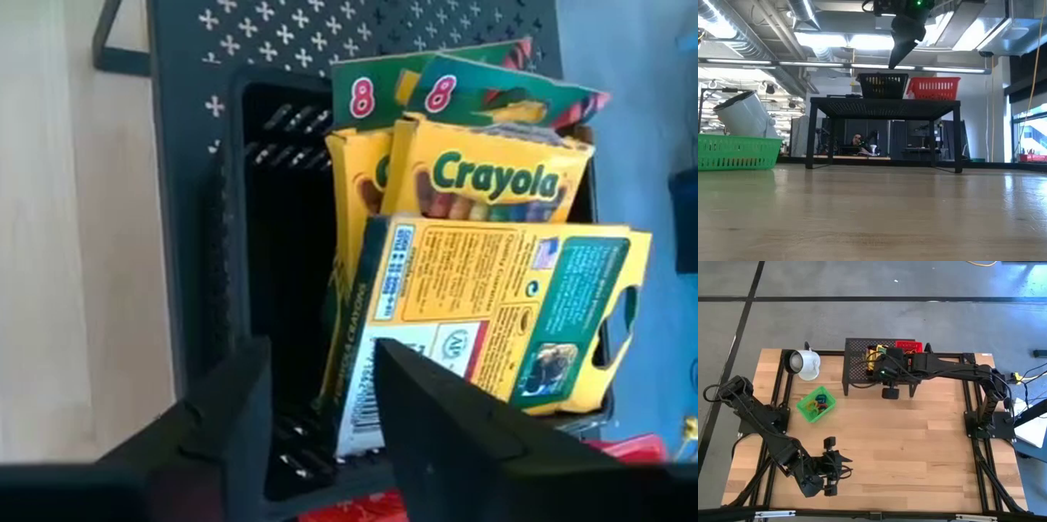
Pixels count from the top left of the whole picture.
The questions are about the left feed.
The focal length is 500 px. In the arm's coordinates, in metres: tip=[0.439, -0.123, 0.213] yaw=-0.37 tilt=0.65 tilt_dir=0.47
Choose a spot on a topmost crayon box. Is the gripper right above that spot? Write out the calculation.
Topmost crayon box: at (492, 314)
Where the gripper would land: (216, 349)
Gap right in the picture: about 0.062 m
Gap up in the picture: about 0.011 m
Picture right, in the arm's axes = (cos(yaw), sin(yaw)) = (cos(-0.37), sin(-0.37)) = (0.932, -0.362)
Picture up, in the arm's axes = (-sin(yaw), cos(yaw)) = (0.362, 0.932)
Move = gap right * picture right + gap up * picture up = 0.062 * (0.932, -0.362) + 0.011 * (0.362, 0.932) = (0.062, -0.012) m
New position = tip + move = (0.439, -0.123) + (0.062, -0.012) = (0.501, -0.135) m
Distance to move = sqrt(0.062^2 + (-0.012)^2) = 0.063 m
Lined up (within 0.02 m)? 0.063 >= 0.02, so no
